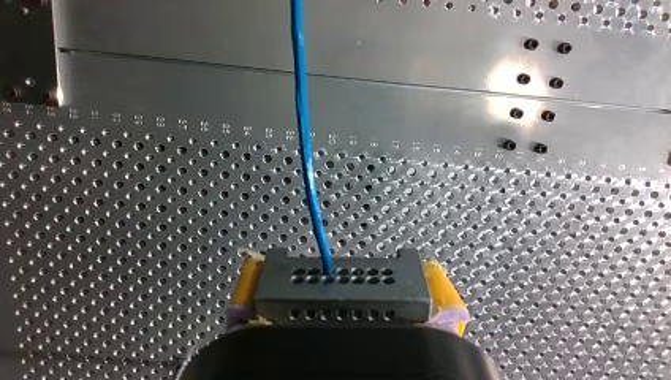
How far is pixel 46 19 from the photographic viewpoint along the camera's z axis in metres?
0.41

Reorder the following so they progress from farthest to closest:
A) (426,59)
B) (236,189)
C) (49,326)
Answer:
(49,326) → (236,189) → (426,59)

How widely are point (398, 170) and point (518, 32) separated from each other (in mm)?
160

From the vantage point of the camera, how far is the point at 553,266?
19.35 inches

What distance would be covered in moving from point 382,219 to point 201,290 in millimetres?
201

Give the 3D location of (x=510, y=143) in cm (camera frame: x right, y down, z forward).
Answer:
(16.2, -5.6, 44.8)

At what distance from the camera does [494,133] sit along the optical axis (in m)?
0.45

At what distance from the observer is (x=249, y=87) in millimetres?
434

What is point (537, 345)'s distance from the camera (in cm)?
52.1

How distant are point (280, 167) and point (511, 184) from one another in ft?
0.74

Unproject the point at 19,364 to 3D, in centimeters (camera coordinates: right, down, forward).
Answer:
(-34.8, 17.7, 52.2)

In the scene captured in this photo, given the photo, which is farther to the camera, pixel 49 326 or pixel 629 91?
pixel 49 326

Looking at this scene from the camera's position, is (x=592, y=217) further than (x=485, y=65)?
Yes

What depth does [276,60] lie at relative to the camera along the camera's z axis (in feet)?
1.40

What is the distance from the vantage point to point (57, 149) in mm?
449

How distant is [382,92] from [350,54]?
0.04 m

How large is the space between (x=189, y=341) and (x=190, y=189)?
0.17 metres

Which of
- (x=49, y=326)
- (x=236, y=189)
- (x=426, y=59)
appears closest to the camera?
(x=426, y=59)

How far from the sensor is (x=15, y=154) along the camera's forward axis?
0.45 meters

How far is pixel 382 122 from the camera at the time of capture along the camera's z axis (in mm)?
444

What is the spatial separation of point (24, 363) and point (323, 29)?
1.564 feet

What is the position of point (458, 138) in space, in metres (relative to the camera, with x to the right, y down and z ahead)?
(0.114, -0.061, 0.449)

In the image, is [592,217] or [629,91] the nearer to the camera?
[629,91]
